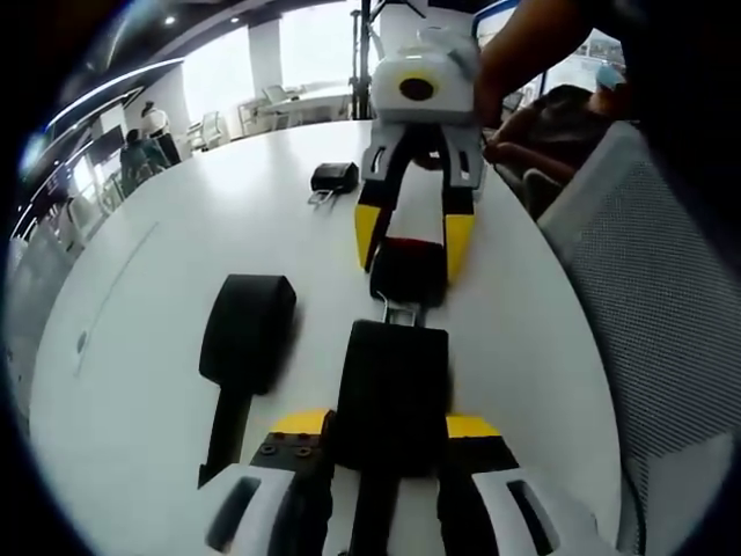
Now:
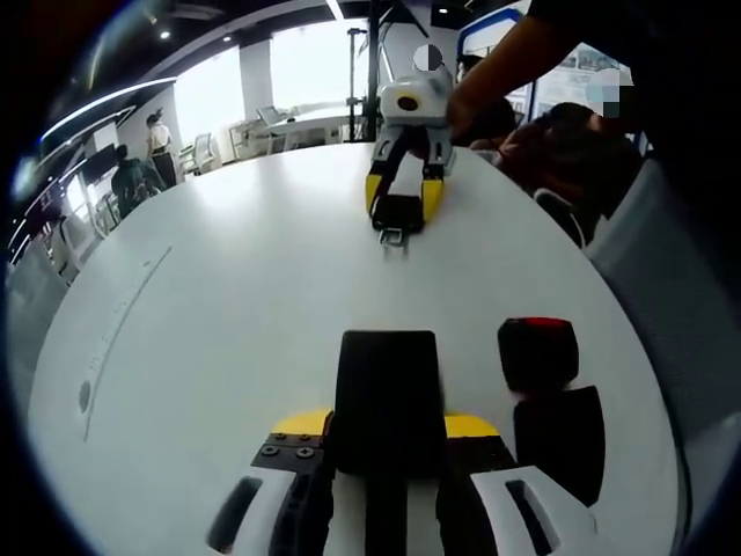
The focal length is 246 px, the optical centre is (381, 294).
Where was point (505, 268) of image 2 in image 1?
[409, 222]
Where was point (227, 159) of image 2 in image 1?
[235, 135]
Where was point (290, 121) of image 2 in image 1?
[294, 99]
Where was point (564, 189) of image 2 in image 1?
[554, 170]
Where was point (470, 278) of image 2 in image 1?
hidden
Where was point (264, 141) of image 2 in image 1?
[271, 118]
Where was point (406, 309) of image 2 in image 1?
[293, 253]
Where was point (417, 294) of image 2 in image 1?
[307, 242]
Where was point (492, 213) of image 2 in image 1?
[427, 177]
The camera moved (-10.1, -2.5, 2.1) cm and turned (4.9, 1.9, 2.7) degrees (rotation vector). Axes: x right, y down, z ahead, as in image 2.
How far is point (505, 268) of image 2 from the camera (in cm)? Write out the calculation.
Match in image 1: (409, 222)
Lens distortion: too large to triangulate
Depth ≈ 21.1 cm
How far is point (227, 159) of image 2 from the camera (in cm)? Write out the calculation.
Match in image 1: (235, 135)
Lens distortion: too large to triangulate
Depth ≈ 357.9 cm
